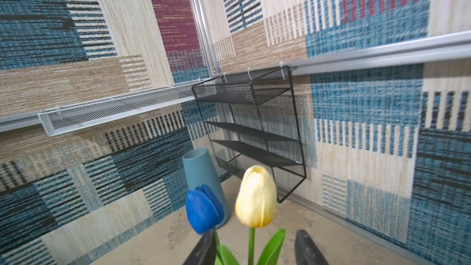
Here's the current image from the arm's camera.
[request] Suppose you skip the blue tulip located at <204, 206> except when it is farther from the camera than the vase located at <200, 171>. Do you skip the blue tulip located at <204, 206>? Return JSON.
[reply] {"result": "yes"}
[request] Which of the gripper's sides, left or right, faces the vase from the wrist camera's view? Return JSON.
[reply] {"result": "left"}
